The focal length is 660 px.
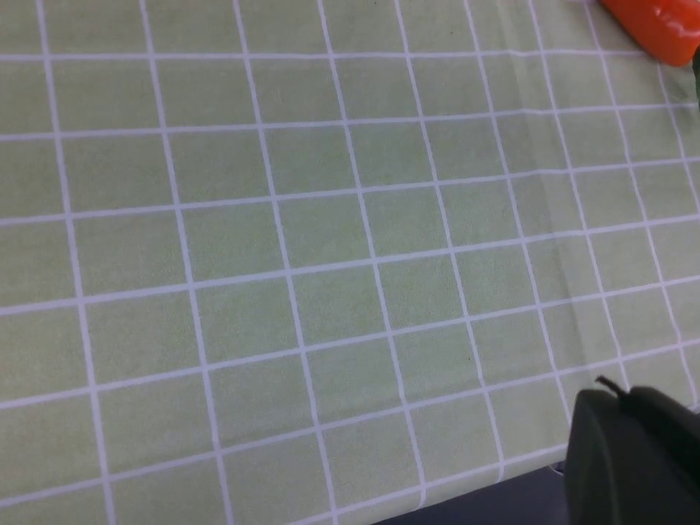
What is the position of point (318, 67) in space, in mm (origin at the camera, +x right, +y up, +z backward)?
(-17, 107, -362)

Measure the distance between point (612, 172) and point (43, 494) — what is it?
0.359 m

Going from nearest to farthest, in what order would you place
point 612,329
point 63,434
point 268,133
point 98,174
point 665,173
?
1. point 63,434
2. point 98,174
3. point 268,133
4. point 612,329
5. point 665,173

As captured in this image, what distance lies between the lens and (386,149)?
36.5 cm

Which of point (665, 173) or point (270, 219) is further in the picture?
point (665, 173)

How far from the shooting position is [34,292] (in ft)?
0.954

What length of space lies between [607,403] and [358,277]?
0.791 feet

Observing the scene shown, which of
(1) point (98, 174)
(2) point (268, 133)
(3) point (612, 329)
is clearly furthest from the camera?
(3) point (612, 329)

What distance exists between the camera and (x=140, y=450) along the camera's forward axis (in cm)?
29.0

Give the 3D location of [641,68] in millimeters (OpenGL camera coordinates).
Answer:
(196, 130, -444)

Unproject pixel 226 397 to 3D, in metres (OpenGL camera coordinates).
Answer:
(-0.057, -0.063, -0.307)

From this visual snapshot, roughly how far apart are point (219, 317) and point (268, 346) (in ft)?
0.091

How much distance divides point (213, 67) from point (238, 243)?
9.3 cm

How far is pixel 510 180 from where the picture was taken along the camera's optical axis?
38.8cm

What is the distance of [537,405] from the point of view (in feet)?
1.185

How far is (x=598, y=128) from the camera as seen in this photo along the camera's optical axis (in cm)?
41.9

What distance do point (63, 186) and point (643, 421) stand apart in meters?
0.276

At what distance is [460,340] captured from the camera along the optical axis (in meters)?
0.354

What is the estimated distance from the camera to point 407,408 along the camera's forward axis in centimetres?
33.6

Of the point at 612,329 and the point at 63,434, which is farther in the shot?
the point at 612,329

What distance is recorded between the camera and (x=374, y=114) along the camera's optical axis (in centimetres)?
36.7

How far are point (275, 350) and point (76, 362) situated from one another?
0.088 meters

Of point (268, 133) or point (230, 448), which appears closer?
point (230, 448)
